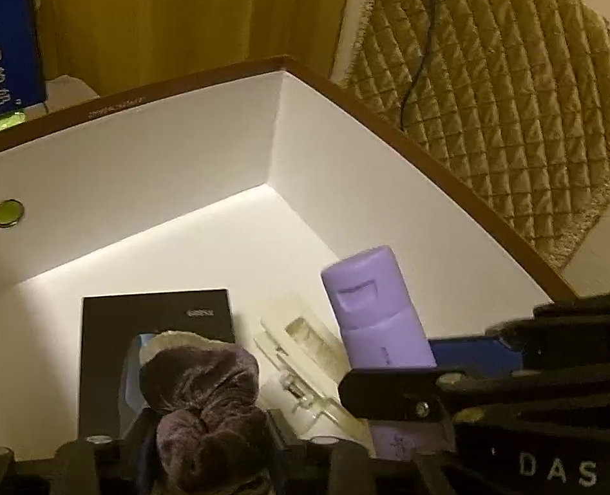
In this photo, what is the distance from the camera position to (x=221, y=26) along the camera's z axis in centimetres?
60.0

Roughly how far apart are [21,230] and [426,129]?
0.552 metres

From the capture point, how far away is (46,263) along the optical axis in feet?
0.939

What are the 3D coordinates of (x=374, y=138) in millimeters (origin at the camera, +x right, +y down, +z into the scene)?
(42, -65, 279)

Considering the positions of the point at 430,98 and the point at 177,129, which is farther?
the point at 430,98

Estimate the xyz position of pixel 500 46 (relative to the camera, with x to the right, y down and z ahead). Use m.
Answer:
(0.255, -0.255, 0.537)

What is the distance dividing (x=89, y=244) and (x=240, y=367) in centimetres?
20.7

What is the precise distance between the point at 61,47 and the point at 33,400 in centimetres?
39.9

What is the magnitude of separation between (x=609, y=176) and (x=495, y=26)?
224 mm

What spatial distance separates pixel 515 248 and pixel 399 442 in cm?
12.0

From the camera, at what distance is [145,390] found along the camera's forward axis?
5.40 inches

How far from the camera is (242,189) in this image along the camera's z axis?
374 millimetres

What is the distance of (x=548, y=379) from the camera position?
111mm

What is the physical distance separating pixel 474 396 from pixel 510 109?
534 mm

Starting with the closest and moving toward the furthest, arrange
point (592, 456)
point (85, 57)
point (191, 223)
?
1. point (592, 456)
2. point (191, 223)
3. point (85, 57)

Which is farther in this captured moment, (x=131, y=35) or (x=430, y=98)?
(x=430, y=98)

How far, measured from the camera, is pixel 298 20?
693 mm

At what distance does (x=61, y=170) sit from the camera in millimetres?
250

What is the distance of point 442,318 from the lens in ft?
0.941

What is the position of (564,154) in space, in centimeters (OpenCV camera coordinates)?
(32.0, -12.0, 51.9)

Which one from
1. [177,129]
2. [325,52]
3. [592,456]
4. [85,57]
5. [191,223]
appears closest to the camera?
[592,456]

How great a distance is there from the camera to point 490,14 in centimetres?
52.8

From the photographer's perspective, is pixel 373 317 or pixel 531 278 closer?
pixel 373 317
